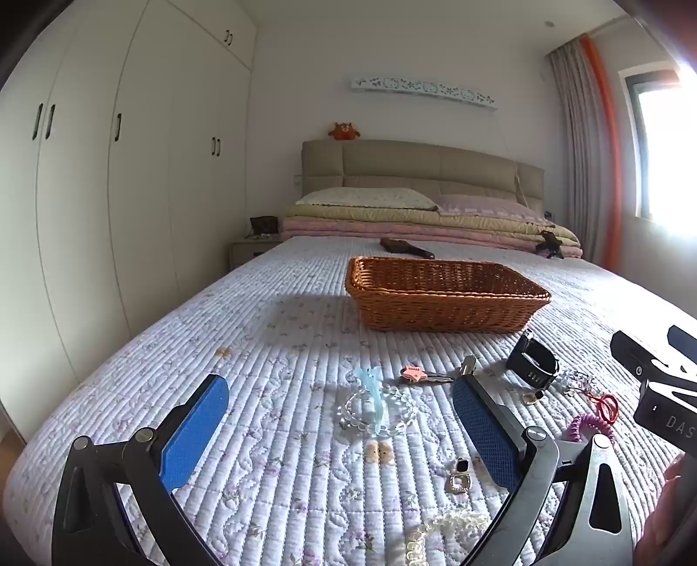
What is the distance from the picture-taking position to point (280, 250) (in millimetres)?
868

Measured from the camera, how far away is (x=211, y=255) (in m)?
1.56

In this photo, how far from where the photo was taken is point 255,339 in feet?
1.02

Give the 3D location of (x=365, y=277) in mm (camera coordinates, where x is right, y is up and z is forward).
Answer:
(39, 34, 456)

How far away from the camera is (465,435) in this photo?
0.17m

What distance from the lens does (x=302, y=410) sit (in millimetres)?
207

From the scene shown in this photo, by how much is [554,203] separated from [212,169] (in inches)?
106.00

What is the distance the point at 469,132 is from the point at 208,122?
6.097 ft

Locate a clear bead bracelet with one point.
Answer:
(403, 423)

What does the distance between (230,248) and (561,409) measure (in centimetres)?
192.7

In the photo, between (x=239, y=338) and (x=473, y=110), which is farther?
(x=473, y=110)

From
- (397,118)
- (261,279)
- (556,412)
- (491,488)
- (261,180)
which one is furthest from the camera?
(261,180)

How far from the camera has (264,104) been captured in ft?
5.52

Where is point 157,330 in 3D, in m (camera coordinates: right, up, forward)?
(-0.269, -0.048, 0.322)

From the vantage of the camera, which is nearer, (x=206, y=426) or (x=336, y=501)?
(x=206, y=426)

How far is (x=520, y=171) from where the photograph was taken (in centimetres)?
156.8

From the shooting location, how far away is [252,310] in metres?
0.40

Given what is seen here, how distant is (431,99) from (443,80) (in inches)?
8.73
